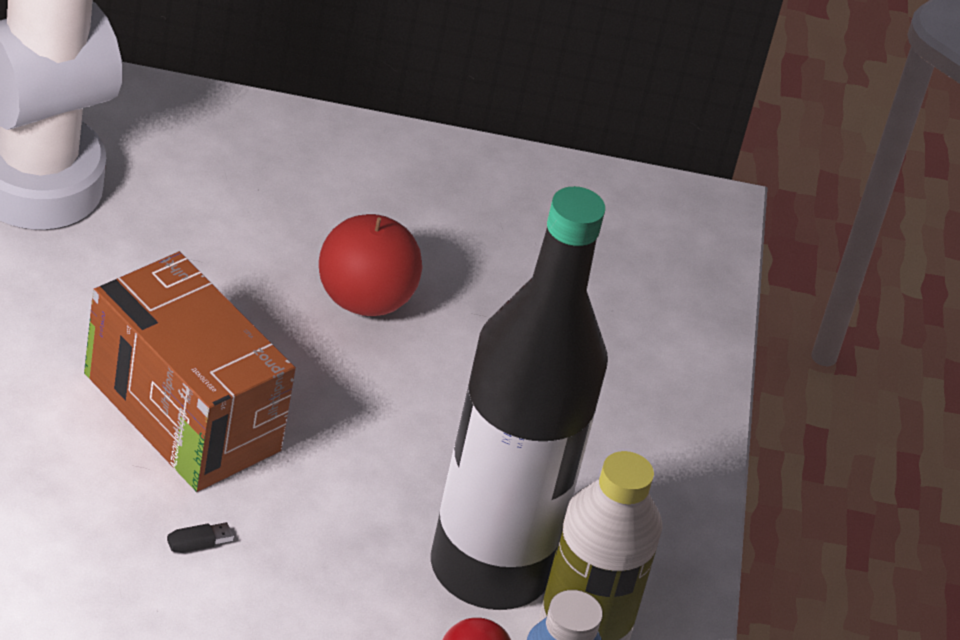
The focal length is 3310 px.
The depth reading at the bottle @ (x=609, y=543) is 6.3 feet.
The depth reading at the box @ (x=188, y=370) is 6.6 feet.
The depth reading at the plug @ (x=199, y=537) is 6.6 feet.
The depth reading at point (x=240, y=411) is 6.6 feet.
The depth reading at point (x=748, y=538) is 10.9 feet.
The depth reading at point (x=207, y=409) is 6.5 feet.
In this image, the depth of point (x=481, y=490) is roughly 6.4 feet.
